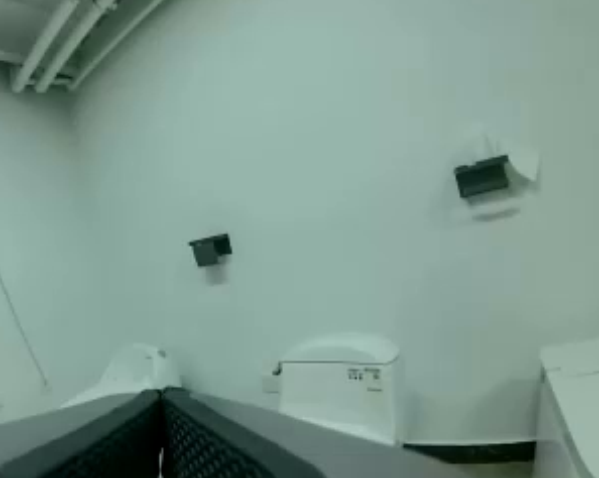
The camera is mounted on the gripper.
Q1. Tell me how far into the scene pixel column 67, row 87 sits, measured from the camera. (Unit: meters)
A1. 1.730

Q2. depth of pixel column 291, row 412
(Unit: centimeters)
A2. 101.5

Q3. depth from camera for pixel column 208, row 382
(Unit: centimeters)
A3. 156.4

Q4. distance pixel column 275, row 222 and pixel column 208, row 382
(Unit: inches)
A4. 37.9

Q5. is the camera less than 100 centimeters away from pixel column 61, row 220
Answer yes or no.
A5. No.

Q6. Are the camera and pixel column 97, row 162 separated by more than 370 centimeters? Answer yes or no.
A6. No.

